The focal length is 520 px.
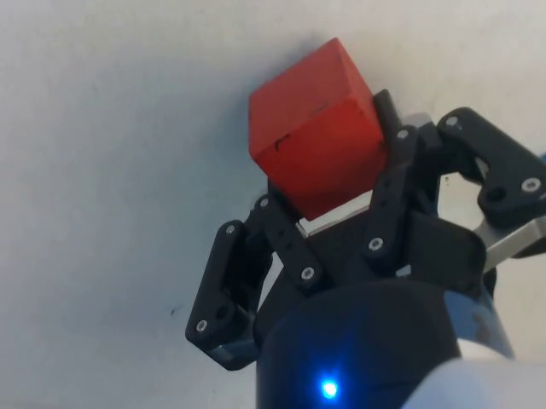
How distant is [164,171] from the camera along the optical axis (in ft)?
1.001

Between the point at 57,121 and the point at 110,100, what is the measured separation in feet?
0.108

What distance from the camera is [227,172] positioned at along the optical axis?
30.7 cm

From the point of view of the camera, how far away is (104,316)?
397 mm

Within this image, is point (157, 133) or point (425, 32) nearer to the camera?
point (425, 32)

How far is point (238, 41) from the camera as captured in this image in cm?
25.2

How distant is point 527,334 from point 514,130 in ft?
0.698

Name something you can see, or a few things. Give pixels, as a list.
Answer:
- red cube (316,141)

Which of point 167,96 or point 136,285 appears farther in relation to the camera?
point 136,285

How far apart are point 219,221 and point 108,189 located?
0.230ft

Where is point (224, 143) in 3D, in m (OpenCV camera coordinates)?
(-0.028, -0.040, 0.293)

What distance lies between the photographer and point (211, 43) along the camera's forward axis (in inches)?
9.95

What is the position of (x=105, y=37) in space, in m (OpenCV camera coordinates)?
(-0.081, -0.084, 0.250)

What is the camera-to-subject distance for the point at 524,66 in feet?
0.872

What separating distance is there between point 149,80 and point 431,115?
0.494 ft

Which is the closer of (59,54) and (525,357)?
(59,54)

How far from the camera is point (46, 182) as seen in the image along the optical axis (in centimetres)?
30.9

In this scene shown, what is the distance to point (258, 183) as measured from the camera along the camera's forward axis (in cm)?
31.3
